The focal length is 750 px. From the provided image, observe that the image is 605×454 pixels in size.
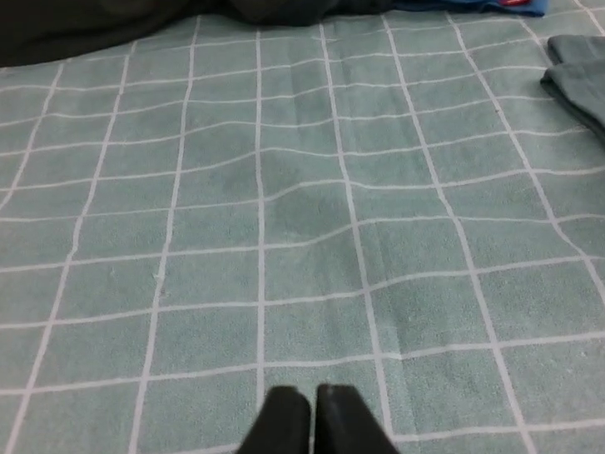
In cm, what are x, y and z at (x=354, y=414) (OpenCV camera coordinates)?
(0.7, 2.6, 10.2)

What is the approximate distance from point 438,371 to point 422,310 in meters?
0.034

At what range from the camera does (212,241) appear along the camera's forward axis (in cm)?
36.9

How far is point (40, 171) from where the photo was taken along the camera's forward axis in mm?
438

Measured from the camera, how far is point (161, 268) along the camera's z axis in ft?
1.167

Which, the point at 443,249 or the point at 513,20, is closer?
the point at 443,249

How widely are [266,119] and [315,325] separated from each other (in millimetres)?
184

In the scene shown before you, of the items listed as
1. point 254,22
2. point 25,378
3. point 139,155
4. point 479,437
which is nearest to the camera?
point 479,437

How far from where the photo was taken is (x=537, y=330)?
0.301 metres

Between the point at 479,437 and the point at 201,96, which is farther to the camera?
the point at 201,96

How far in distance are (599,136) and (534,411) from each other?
0.194 metres

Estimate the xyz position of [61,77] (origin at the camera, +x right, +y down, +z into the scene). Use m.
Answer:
(-0.172, -0.107, 0.539)

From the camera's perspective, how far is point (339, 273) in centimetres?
34.0

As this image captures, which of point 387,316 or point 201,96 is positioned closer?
point 387,316

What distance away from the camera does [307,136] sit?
1.453ft

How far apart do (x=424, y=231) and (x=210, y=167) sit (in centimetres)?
13.4

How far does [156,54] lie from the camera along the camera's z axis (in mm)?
555

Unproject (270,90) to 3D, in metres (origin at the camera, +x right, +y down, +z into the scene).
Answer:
(-0.021, -0.090, 0.495)

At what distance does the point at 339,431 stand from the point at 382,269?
244 mm

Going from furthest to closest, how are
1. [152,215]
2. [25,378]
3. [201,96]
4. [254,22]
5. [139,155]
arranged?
[254,22] → [201,96] → [139,155] → [152,215] → [25,378]

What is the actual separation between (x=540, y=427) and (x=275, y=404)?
0.189 metres

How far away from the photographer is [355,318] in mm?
317

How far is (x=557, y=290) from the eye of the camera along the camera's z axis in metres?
0.318
